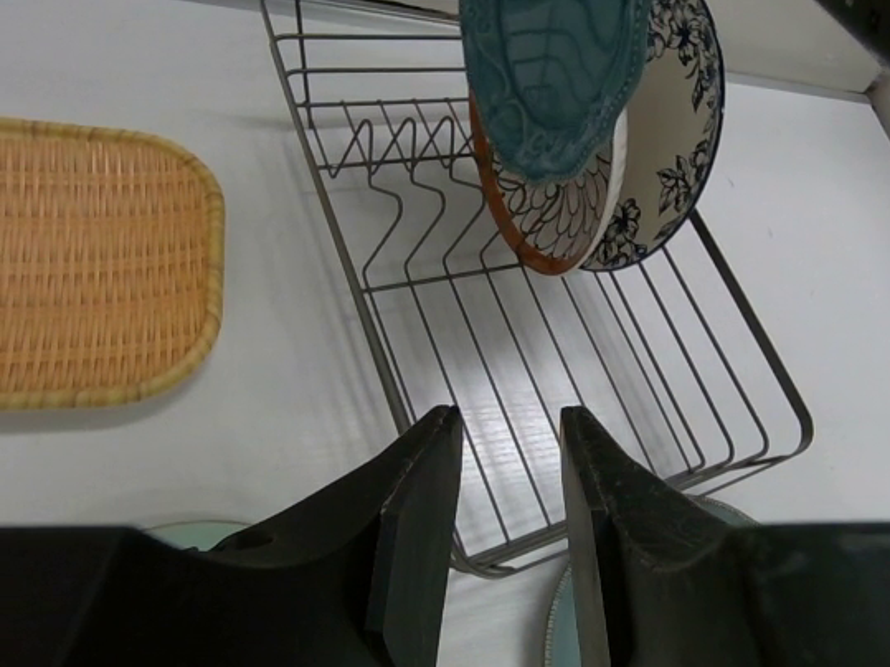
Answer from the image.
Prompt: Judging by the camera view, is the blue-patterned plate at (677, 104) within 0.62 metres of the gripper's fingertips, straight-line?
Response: yes

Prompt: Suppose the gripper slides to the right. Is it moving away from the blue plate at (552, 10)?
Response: no

